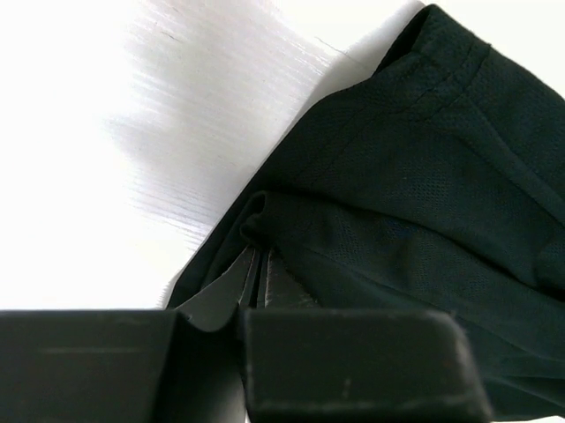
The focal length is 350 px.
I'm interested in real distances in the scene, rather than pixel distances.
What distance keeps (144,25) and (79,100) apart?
0.036 meters

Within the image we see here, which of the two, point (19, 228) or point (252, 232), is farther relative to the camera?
point (19, 228)

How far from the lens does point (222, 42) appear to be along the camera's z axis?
0.097m

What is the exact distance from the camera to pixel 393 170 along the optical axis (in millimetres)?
126

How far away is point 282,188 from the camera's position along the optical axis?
13.5cm

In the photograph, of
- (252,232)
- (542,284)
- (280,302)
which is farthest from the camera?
(542,284)

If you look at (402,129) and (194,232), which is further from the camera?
(194,232)

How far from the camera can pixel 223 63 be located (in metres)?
0.102

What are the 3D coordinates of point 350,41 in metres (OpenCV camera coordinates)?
(0.021, -0.048, 0.096)

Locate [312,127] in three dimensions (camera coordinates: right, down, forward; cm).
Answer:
(1.2, -2.9, 11.6)

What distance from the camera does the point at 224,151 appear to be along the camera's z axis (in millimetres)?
126

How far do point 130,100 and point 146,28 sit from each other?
0.025 meters

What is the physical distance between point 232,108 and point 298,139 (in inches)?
0.97

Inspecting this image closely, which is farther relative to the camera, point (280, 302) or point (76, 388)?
point (280, 302)

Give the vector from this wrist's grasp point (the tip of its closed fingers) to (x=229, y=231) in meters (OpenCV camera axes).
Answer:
(-0.015, -0.010, 0.002)

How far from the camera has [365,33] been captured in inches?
3.71

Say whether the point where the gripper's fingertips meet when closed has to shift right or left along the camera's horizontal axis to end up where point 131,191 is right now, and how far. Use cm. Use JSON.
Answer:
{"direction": "left", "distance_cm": 5.4}

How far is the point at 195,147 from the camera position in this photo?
125mm

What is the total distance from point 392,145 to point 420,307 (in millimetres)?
83

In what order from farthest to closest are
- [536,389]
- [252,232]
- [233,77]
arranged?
[536,389] → [252,232] → [233,77]

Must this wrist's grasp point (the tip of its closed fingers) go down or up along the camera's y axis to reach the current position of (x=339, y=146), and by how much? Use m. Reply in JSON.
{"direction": "up", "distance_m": 0.040}

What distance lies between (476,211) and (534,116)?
0.041 m

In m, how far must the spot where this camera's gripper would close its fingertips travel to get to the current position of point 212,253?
0.027

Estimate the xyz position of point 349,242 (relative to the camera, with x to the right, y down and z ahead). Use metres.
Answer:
(0.030, 0.011, 0.142)

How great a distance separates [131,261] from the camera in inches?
7.14

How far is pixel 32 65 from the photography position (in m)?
0.103

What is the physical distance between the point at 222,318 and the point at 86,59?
86 millimetres
